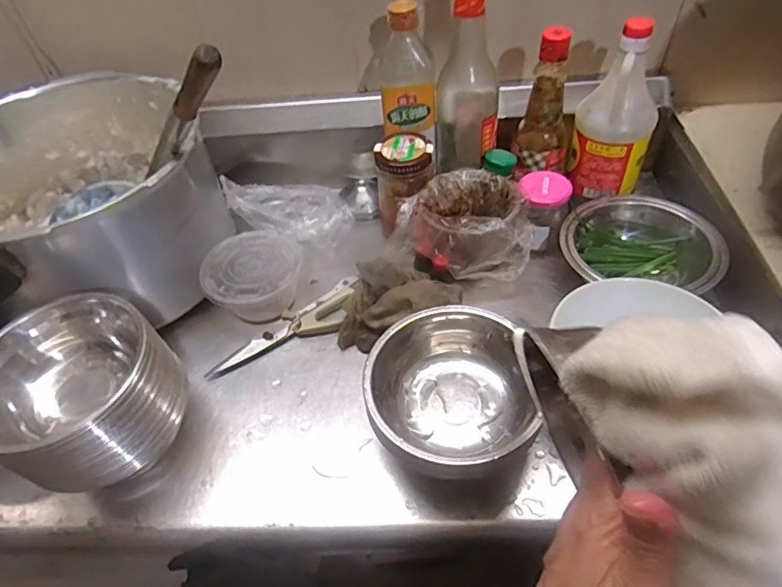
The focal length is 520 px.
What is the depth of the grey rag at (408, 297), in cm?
56.5
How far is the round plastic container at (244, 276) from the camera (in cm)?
59.0
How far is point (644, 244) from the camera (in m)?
0.567
